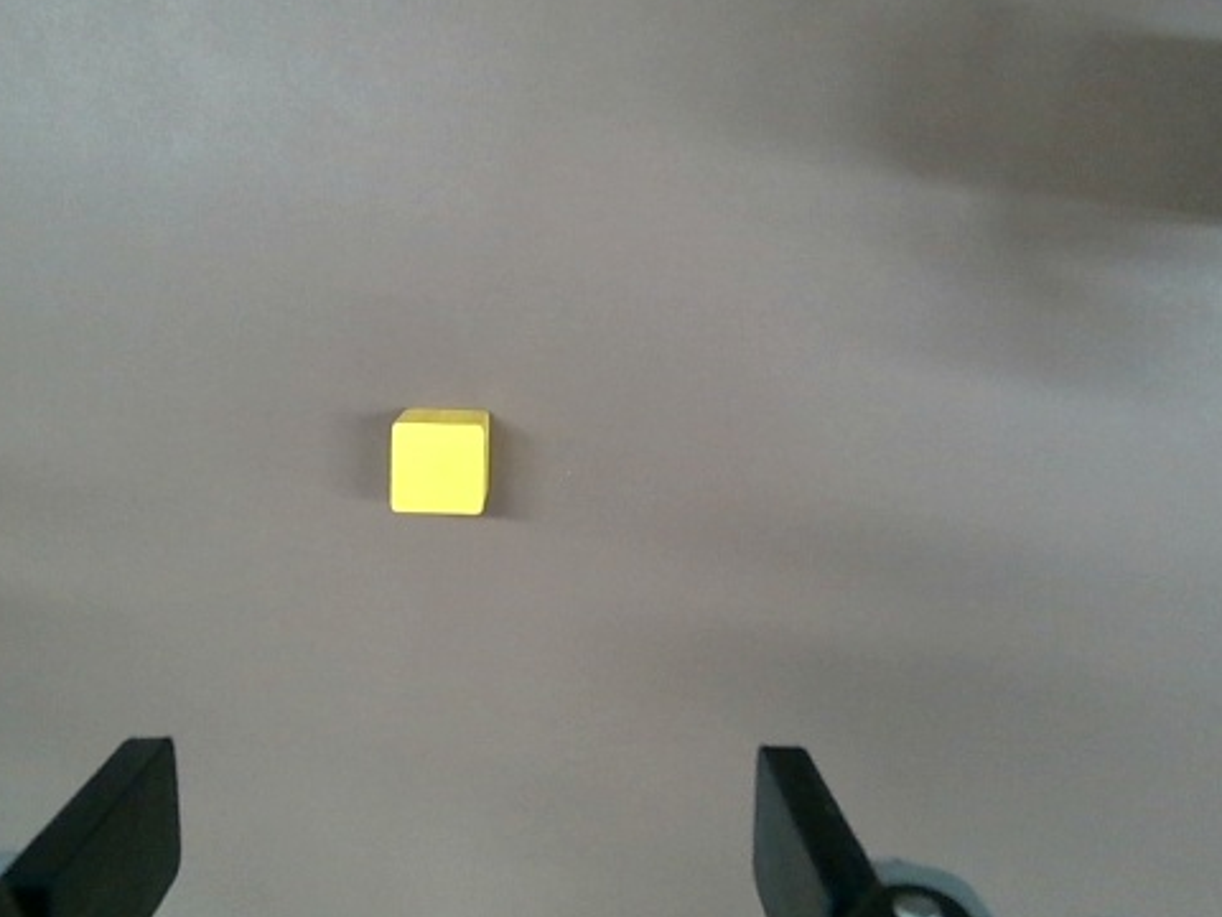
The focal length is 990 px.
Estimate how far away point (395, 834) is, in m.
0.618
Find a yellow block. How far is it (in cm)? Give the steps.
Pixel: (441, 444)
Endpoints: (438, 514), (441, 412)
Size in pixels = sqrt((441 - 438)**2 + (514 - 412)**2) = 102 px
True size ~ 5.5 cm
Depth = focal length * true size / size in pixels = 990 * 5.5 / 102 = 53.4 cm
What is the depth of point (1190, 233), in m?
0.548
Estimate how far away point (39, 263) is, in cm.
56.3
